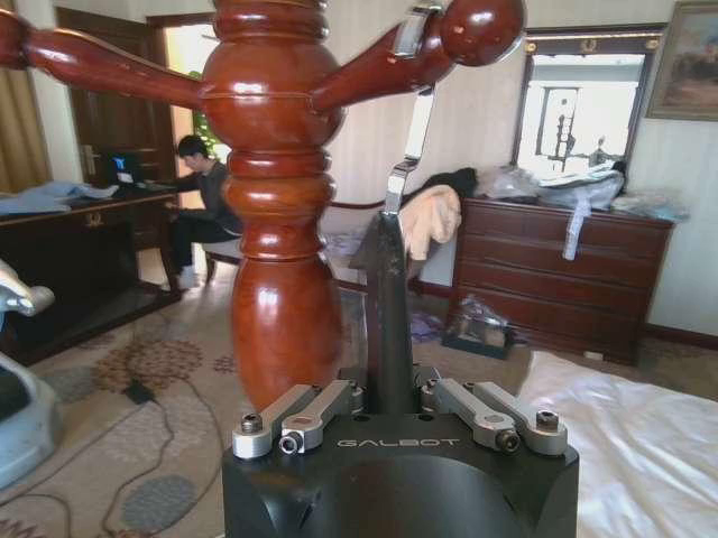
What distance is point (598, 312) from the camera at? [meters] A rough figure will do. 2.7m
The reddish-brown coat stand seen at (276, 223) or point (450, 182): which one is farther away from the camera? point (450, 182)
